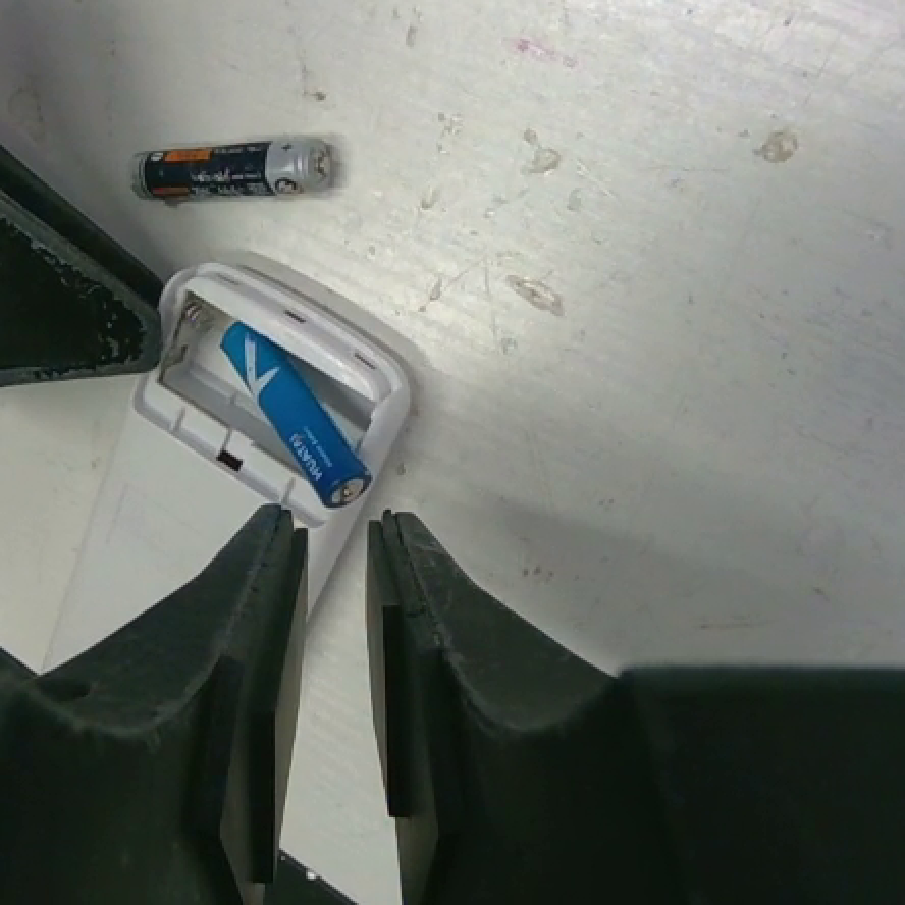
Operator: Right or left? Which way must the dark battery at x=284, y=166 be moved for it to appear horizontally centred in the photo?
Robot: right
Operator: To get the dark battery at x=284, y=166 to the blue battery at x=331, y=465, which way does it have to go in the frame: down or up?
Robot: down
